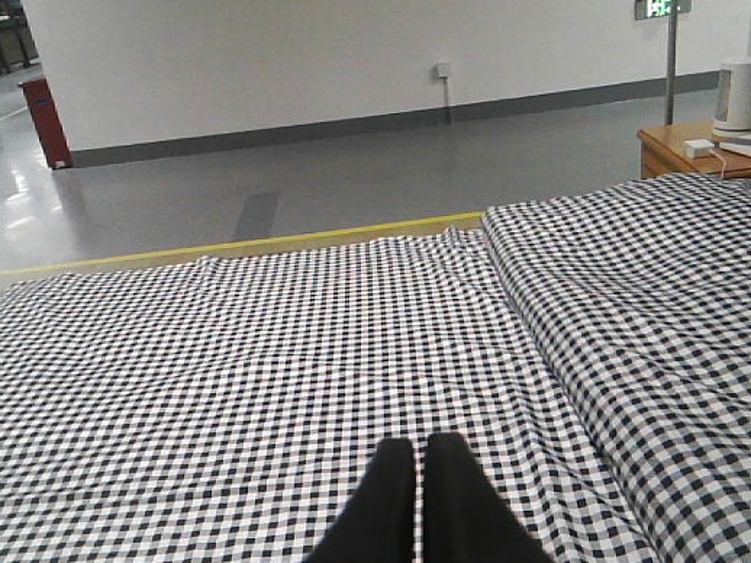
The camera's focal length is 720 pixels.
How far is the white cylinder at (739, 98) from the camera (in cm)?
175.1
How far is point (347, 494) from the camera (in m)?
0.789
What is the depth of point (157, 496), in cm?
81.7
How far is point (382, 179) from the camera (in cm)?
365.2
